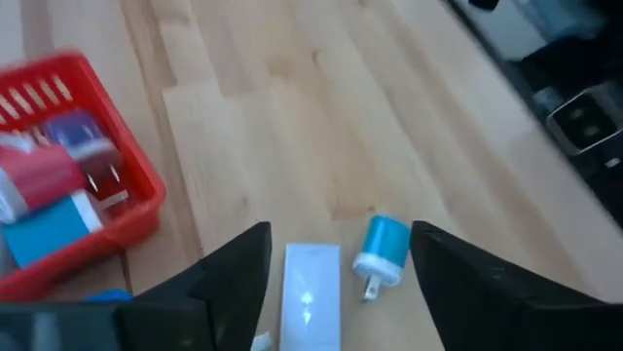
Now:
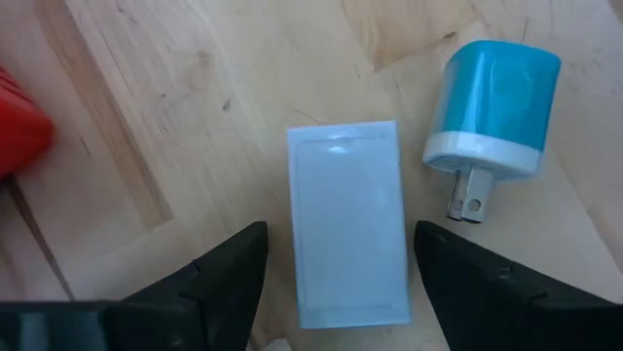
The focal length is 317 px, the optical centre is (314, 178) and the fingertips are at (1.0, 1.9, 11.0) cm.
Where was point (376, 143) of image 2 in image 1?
[329, 255]
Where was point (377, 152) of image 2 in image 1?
[329, 259]
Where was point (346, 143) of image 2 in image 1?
[315, 253]
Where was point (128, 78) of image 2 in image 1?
[203, 204]
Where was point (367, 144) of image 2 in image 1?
[325, 255]
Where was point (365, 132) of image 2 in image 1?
[325, 249]
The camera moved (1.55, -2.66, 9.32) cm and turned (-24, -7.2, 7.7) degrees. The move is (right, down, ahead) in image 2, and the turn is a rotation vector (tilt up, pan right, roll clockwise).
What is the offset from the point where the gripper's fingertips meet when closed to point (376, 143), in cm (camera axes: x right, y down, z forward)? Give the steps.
Match in image 1: (329, 255)
Lens distortion: small
Without the rotation = (329, 255) rotated by (24, 7.2, -7.7) degrees = (371, 115)
Parallax in y = 115 - 143 = -28 px
Pixels from centre = 115 - 178 = -63 px
Depth = (focal length * move down - pixels from centre * move ahead) / parallax = (317 * (-2.66) - (-63) * 9.32) / (-28) = (-843.22 - (-587.16)) / (-28) = -256.06 / (-28) = 9.1 cm
Right of the camera = (x - centre x) * depth / focal length = (376 - 314) * 9.1 / 317 = 1.8 cm
Down from the camera = (y - centre y) * depth / focal length = (143 - 178) * 9.1 / 317 = -1.0 cm
Offset = (right, down, depth) - fingertips = (1.8, -1.0, 9.1) - (1.0, 1.9, 11.0) = (0.8, -2.9, -1.9) cm
Between the fingers? no
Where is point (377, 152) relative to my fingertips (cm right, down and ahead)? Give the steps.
Match in image 1: (329, 259)
Lens distortion: small
Without the rotation = (329, 259) rotated by (24, 7.2, -7.7) degrees = (371, 119)
Parallax in y = 119 - 152 = -33 px
Pixels from centre = 119 - 178 = -59 px
Depth = (focal length * move down - pixels from centre * move ahead) / parallax = (317 * (-2.66) - (-59) * 9.32) / (-33) = (-843.22 - (-549.88)) / (-33) = -293.34 / (-33) = 8.9 cm
Right of the camera = (x - centre x) * depth / focal length = (377 - 314) * 8.9 / 317 = 1.8 cm
Down from the camera = (y - centre y) * depth / focal length = (152 - 178) * 8.9 / 317 = -0.7 cm
Offset = (right, down, depth) - fingertips = (1.8, -0.7, 8.9) - (1.0, 1.9, 11.0) = (0.8, -2.6, -2.1) cm
Between the fingers? no
